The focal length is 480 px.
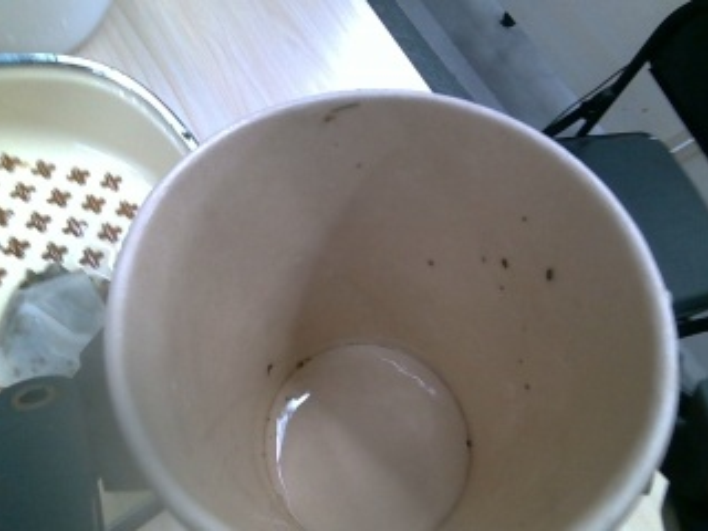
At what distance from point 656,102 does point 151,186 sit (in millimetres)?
1459

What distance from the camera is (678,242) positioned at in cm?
96.3

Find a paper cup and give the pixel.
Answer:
(397, 321)

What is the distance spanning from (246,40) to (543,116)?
164.7cm

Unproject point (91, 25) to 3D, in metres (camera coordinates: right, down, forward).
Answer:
(-0.171, -0.157, 0.298)

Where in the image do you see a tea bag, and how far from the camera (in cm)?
(47, 321), 13.0 cm

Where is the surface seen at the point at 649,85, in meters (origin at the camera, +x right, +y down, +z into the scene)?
(0.745, -0.458, 1.282)

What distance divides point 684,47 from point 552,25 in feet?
2.406

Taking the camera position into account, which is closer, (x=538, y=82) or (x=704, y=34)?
(x=704, y=34)

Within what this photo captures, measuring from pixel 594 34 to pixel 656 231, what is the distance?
66.9cm

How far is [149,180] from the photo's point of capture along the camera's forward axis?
17.0cm

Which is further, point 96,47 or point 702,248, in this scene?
point 702,248

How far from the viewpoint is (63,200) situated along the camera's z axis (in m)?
0.156

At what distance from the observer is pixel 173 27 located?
0.346 metres

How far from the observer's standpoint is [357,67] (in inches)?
16.32

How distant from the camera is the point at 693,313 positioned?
0.925 meters

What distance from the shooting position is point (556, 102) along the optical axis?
186.9cm

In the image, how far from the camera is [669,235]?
3.152 ft

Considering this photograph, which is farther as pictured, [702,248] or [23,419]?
[702,248]
